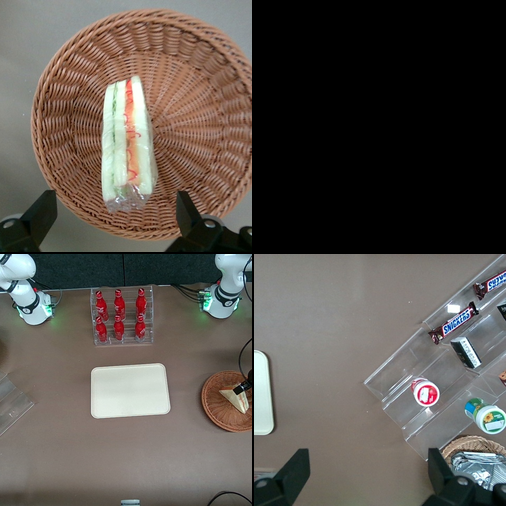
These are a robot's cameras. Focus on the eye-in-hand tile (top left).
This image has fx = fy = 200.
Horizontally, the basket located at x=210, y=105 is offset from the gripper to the right.
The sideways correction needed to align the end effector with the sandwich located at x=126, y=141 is 6 mm to the right.
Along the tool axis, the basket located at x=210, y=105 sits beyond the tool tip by 126 mm.
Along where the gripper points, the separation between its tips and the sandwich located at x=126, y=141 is 50 mm.
